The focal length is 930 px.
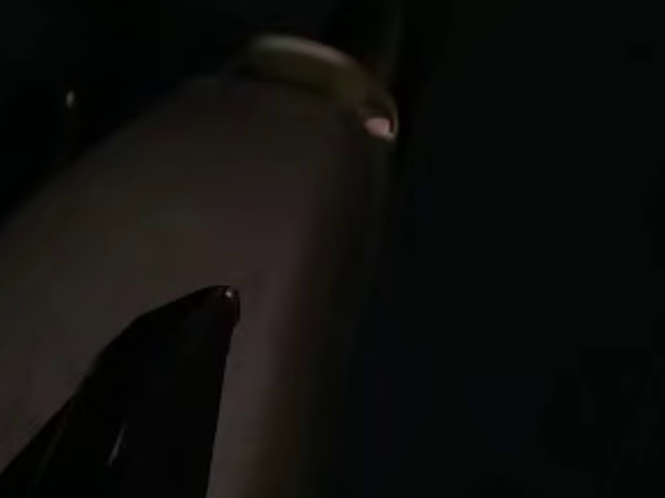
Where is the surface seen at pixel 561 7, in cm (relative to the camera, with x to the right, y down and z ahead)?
(14.0, -14.8, 55.0)

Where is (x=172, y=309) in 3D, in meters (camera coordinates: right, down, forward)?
(-0.017, 0.006, 0.103)

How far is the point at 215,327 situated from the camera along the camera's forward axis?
10.6 centimetres

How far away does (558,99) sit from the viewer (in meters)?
0.566

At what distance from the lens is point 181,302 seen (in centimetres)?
10.4

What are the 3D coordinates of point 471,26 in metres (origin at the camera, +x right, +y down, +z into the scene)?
(0.086, -0.137, 0.558)

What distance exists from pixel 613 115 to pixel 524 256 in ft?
0.349

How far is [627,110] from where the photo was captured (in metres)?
0.565

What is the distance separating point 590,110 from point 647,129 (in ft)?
0.128

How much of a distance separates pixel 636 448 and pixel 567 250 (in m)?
0.142

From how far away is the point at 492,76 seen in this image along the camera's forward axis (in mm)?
565

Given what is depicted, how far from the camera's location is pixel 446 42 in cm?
56.2

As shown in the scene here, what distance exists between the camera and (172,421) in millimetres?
93

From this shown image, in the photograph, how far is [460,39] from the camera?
0.561 meters

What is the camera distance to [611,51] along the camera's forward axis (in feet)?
1.822
